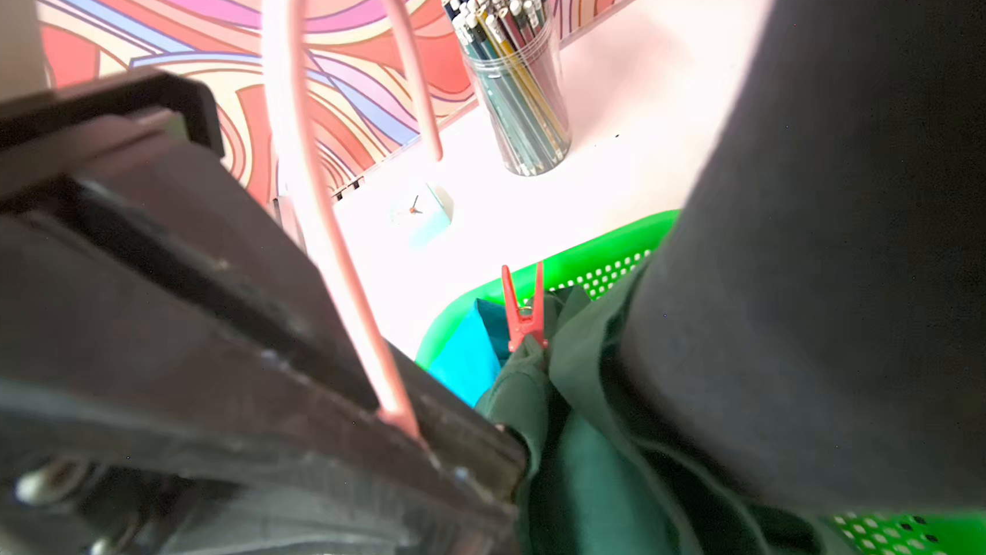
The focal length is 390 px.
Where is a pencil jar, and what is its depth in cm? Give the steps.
Location: (514, 70)
Endpoints: (466, 65), (556, 52)
Size in pixels = √((556 - 466)² + (65 - 52)²) = 91 px
Actual size ≈ 8.1 cm
Depth = focal length · actual size / size in pixels = 390 · 8.1 / 91 = 34.7 cm
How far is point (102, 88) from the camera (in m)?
0.076
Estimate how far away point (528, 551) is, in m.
0.072
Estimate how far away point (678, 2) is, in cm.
46.8
